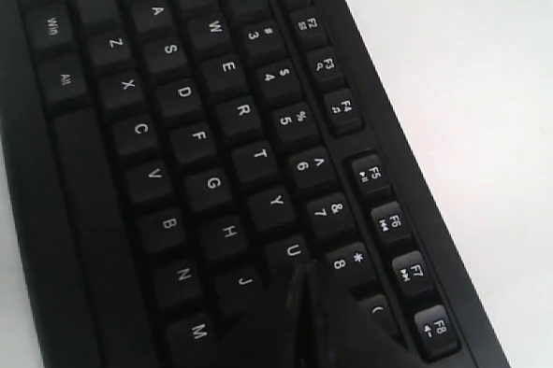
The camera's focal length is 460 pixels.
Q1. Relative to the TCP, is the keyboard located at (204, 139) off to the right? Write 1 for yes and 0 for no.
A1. 0

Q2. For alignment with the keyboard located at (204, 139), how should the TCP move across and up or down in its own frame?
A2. Move 3.5 cm to the left and 3.2 cm up.

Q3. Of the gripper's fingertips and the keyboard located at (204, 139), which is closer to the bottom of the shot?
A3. The gripper's fingertips are nearer the bottom of the shot than the keyboard located at (204, 139).

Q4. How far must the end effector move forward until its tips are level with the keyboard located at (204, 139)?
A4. Roughly 6.3 cm ahead of the tips.

